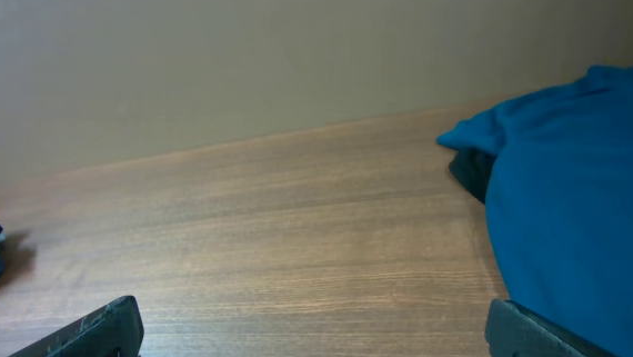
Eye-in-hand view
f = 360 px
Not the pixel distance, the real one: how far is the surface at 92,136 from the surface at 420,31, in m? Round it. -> 0.62 m
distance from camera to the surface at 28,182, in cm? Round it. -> 74 cm
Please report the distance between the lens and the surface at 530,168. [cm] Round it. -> 33 cm
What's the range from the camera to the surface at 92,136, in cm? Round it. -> 69 cm
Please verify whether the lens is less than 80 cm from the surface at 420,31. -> Yep
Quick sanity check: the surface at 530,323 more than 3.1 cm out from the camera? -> Yep
